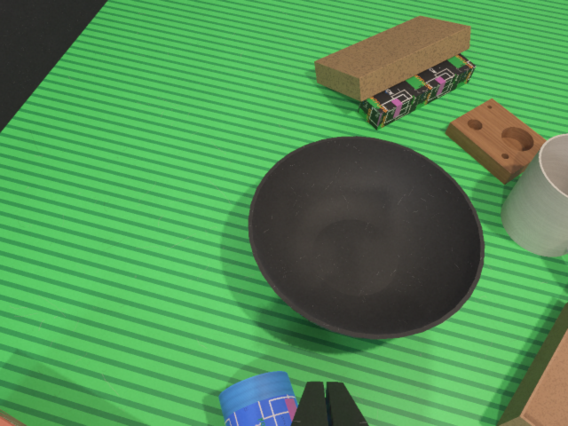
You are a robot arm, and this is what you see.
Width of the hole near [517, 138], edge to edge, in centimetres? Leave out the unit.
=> 3.1
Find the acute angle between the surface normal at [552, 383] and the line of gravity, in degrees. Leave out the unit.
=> 0
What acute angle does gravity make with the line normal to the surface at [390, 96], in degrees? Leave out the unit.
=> 0
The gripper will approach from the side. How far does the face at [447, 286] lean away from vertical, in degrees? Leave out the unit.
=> 36
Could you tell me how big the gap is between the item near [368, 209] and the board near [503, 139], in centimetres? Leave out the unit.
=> 8.7
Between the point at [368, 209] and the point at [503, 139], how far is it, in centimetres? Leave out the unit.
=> 17.0
